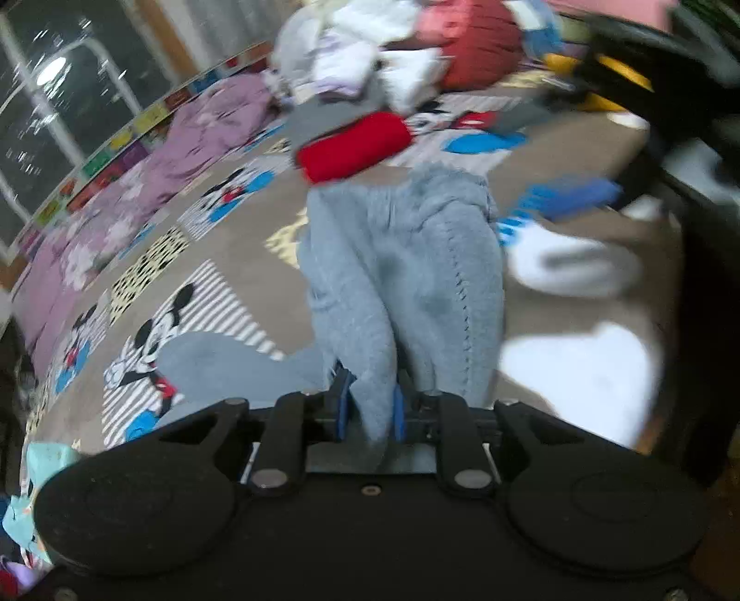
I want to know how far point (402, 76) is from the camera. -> 0.597 m
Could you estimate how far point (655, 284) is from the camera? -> 0.212 m
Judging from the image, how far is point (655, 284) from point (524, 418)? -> 0.236 m
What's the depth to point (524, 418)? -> 0.083 m
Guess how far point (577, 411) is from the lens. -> 0.187 m
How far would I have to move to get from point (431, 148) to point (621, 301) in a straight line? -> 0.387 m
